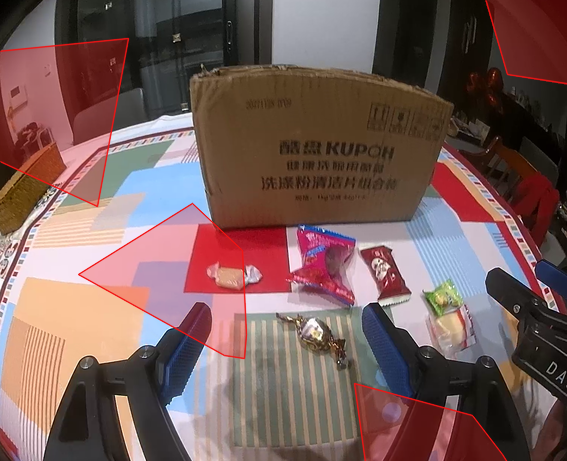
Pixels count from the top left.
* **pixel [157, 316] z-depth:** 167 millimetres
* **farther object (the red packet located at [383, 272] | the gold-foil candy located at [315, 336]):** the red packet
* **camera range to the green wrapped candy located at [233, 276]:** 188 millimetres
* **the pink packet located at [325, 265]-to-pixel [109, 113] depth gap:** 413 millimetres
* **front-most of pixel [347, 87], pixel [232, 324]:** pixel [347, 87]
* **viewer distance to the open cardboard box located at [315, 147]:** 176 millimetres
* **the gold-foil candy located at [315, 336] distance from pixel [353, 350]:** 37 millimetres
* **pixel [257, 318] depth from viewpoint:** 172 millimetres
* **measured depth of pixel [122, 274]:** 193 millimetres
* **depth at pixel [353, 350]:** 152 millimetres
